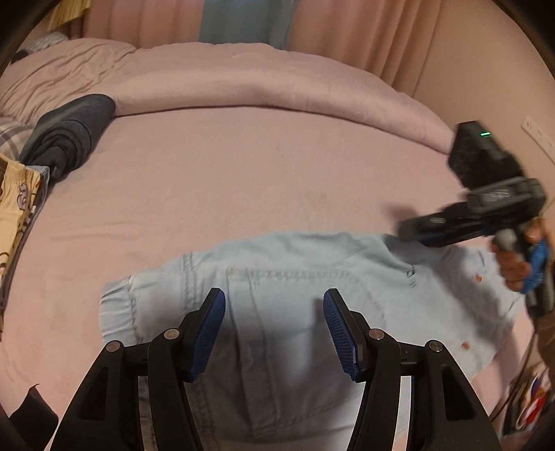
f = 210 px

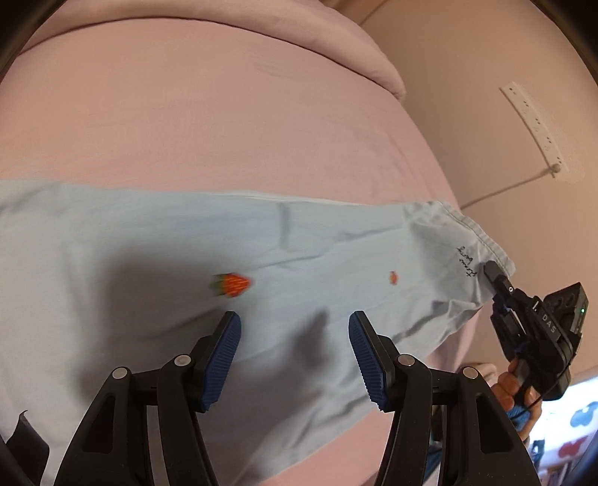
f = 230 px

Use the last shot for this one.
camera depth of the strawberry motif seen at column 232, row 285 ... 141 millimeters
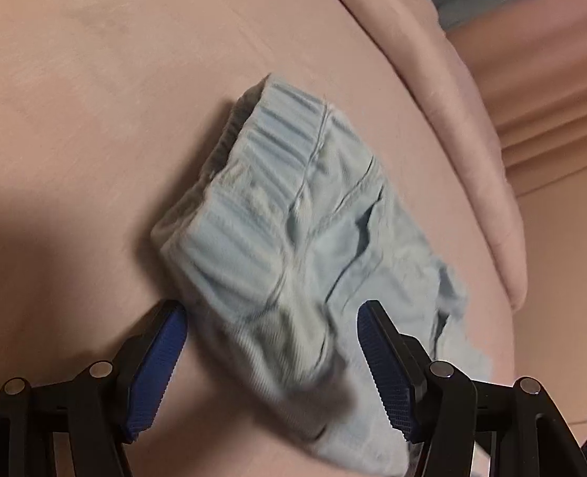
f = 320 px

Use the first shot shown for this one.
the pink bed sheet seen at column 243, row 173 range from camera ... 266 millimeters
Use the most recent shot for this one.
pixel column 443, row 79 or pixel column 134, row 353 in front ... pixel column 134, row 353
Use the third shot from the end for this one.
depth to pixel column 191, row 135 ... 304 millimeters
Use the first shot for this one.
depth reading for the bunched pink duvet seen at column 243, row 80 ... 324 millimeters
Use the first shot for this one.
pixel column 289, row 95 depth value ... 360 millimeters
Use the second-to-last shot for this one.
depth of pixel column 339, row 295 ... 183 millimeters
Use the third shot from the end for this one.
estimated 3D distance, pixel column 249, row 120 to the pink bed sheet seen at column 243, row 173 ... 165 millimeters
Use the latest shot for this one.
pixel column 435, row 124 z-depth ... 560 millimeters
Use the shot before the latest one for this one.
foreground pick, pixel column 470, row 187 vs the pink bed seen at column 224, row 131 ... the pink bed seen at column 224, row 131
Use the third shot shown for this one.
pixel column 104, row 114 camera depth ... 120 millimeters
